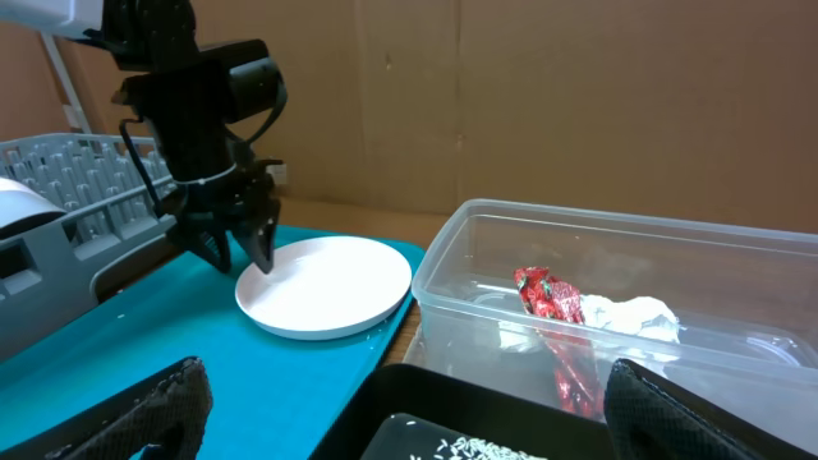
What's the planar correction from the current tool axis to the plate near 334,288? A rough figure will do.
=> You'd move 8 cm to the left and 18 cm down.
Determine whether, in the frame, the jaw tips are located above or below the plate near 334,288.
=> In the frame, the jaw tips are below the plate near 334,288.
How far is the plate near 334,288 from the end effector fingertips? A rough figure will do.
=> I estimate 37 cm.
